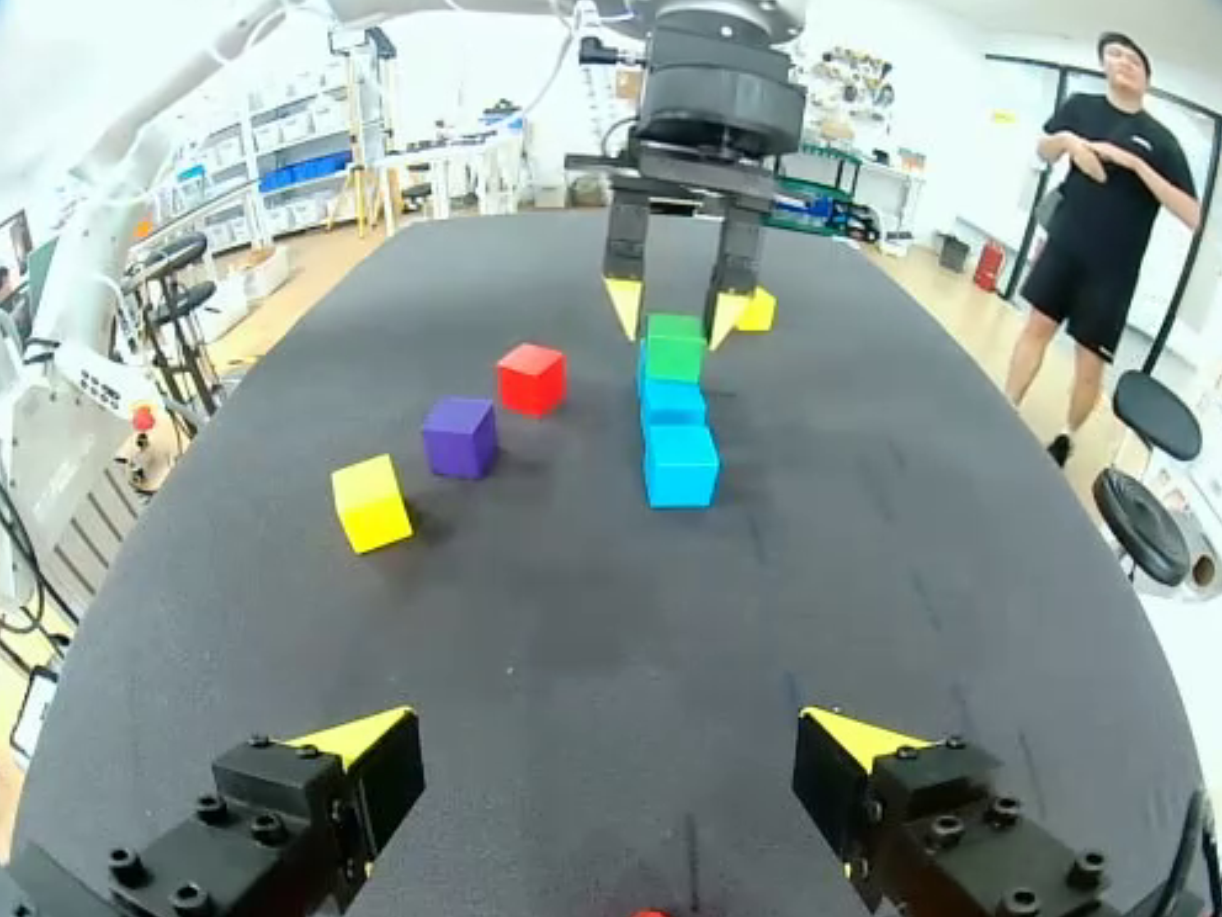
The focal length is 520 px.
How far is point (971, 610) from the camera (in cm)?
22.3
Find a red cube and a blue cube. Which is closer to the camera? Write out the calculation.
Red cube: at (530, 373), depth ≈ 28.2 cm
Blue cube: at (678, 452), depth ≈ 24.2 cm
Depths: 24.2 < 28.2
Closer to the camera: blue cube
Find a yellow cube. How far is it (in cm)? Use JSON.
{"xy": [368, 491], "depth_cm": 21.2}
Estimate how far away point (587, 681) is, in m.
0.194
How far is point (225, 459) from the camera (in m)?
0.269
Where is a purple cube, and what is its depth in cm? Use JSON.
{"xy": [459, 427], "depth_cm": 24.4}
